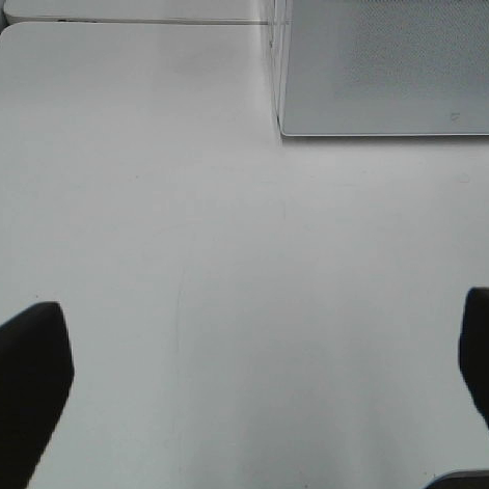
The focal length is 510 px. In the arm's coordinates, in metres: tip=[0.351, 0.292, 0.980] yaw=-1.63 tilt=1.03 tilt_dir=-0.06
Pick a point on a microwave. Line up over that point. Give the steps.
Microwave: pixel (435, 74)
Spot straight below the gripper: below the image
Error right in the image ≈ 0.163 m
Error up in the image ≈ 0.358 m
Image right, in the arm's axes = (cos(yaw), sin(yaw)) = (cos(-1.63), sin(-1.63)) = (-0.059, -0.998)
Image up, in the arm's axes = (-sin(yaw), cos(yaw)) = (0.998, -0.059)
Move = error right × image right + error up × image up = 0.163 × (-0.059, -0.998) + 0.358 × (0.998, -0.059) = (0.348, -0.184) m
New position = tip + move = (0.351, 0.292) + (0.348, -0.184) = (0.699, 0.108) m
Length of the move = √(0.348² + (-0.184)²) = 0.394 m
Lined up before moving (within 0.02 m)? 0.394 ≥ 0.02, so no
